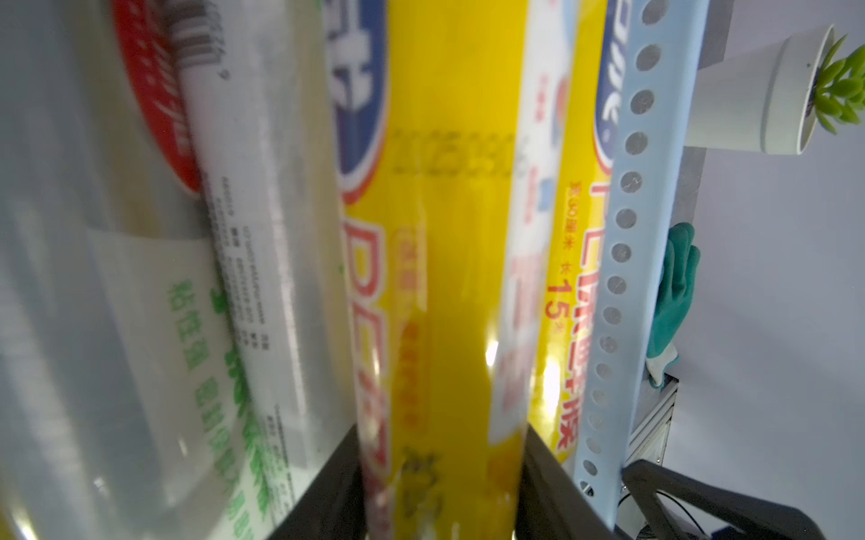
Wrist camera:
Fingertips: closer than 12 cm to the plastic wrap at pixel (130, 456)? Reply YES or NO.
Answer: YES
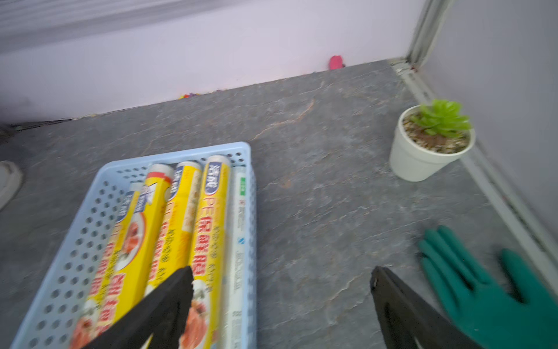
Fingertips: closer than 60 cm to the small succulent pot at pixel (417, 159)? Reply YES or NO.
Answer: YES
